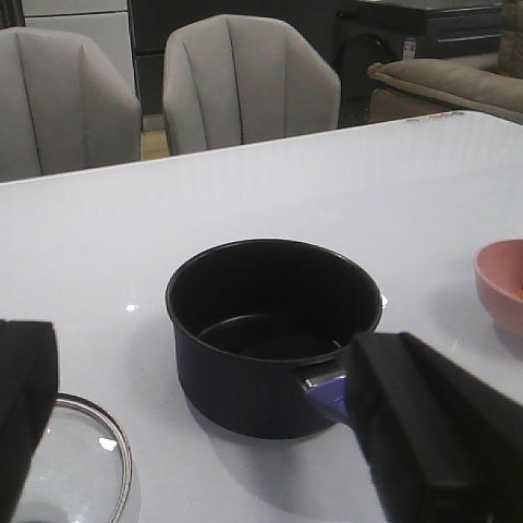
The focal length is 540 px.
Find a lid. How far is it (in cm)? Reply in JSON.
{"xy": [80, 474], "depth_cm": 39.5}
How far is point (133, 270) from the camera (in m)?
0.629
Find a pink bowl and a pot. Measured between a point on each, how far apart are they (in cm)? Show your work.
Pink bowl: pixel (509, 262), depth ~ 53.9 cm
Pot: pixel (266, 313), depth ~ 52.8 cm
Difference in the image plane ~ 24.7 cm
Depth difference = 53.9 - 52.8 = 1.1 cm
Distance = sqrt(difference in the image plane**2 + depth difference**2) = sqrt(24.7**2 + 1.1**2) = 24.7 cm
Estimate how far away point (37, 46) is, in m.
1.233
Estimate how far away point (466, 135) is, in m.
0.975
